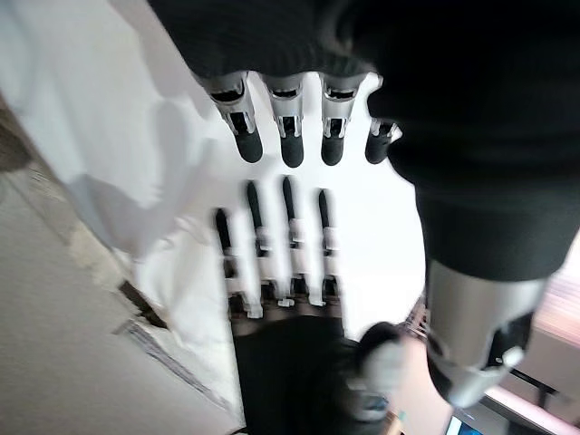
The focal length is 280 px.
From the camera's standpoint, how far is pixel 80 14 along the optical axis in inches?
9.15

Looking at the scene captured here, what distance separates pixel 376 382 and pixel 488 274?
10.5 cm

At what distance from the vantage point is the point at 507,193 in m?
0.058

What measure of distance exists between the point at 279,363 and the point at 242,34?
0.580 ft

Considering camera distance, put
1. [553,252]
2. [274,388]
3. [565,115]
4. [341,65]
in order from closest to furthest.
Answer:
[565,115] < [553,252] < [341,65] < [274,388]

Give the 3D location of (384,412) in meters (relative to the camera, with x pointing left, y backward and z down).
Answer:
(-0.050, -0.162, 0.102)

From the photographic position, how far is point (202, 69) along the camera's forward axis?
0.104 metres

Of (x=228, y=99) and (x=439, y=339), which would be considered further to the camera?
(x=228, y=99)

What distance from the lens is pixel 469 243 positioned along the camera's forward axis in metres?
0.073

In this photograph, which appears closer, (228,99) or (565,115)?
(565,115)

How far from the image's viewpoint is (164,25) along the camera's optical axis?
88 mm

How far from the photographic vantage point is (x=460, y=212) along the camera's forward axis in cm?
7.1

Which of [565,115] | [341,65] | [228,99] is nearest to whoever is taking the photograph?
[565,115]

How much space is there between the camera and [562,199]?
58 mm

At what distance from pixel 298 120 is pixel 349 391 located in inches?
6.38

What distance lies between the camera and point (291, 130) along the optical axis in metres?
0.176

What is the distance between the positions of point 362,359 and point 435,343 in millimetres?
65

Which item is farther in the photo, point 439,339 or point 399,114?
point 439,339

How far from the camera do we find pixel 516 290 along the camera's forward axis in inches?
2.94

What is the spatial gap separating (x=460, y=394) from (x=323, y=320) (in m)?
0.098

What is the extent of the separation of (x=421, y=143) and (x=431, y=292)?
2.02 inches

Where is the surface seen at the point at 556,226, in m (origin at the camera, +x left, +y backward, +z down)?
(-0.061, -0.067, -0.002)

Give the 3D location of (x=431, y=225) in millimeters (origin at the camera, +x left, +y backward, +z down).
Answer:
(-38, -80, -2)
